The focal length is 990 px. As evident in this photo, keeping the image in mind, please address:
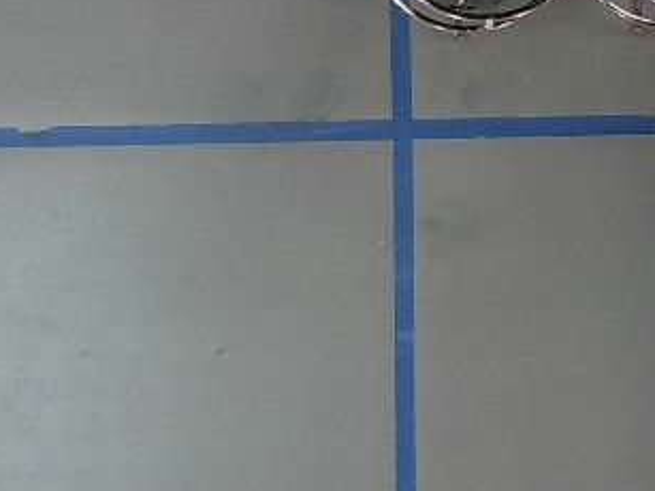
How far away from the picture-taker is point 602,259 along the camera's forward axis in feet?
1.598

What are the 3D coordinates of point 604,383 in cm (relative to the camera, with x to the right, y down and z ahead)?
(13.9, 6.9, 49.6)

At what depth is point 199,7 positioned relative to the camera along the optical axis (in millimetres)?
479

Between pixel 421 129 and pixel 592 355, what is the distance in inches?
5.61

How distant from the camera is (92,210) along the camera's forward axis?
1.632ft

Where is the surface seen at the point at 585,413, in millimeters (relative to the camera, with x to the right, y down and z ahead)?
(130, 84, 499)

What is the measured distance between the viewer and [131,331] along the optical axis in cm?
50.6

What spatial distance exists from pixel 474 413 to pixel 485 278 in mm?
69

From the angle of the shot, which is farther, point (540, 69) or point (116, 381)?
point (116, 381)

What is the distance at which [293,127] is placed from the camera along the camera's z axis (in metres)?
0.486

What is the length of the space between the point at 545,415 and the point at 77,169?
26.4cm

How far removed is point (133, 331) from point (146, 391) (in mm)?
31

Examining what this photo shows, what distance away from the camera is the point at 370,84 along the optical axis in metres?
0.480

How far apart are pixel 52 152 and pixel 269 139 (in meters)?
0.108

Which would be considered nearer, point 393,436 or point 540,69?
point 540,69

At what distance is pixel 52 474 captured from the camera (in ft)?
1.703

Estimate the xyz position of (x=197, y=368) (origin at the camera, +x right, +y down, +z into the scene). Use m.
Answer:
(-0.065, 0.061, 0.507)

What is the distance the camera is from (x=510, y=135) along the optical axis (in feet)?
1.576

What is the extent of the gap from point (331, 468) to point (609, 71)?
0.243 metres

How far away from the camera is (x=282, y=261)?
49.6 cm
